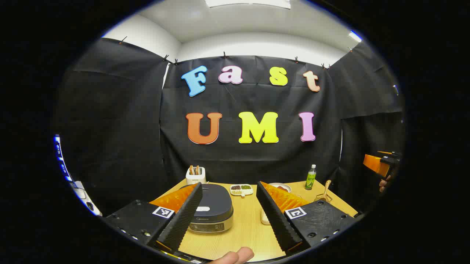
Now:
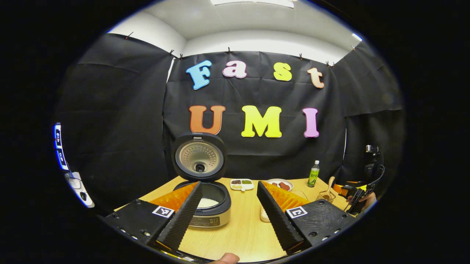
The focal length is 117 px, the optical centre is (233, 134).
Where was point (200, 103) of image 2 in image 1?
[197, 111]
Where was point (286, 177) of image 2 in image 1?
[284, 181]
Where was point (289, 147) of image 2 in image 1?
[286, 151]
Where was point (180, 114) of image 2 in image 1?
[177, 121]
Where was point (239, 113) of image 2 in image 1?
[236, 119]
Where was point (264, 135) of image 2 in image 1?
[261, 141]
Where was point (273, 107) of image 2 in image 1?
[269, 112]
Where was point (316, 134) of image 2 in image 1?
[313, 138]
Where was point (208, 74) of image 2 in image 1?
[203, 80]
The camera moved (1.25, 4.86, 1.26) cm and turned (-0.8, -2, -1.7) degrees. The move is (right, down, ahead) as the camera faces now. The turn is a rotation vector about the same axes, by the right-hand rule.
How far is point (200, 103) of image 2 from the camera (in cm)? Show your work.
Match in image 1: (197, 111)
Lens distortion: too large to triangulate
Estimated depth ≈ 95.1 cm
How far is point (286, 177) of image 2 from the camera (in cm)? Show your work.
Match in image 1: (284, 181)
Lens distortion: too large to triangulate
Estimated depth ≈ 88.0 cm
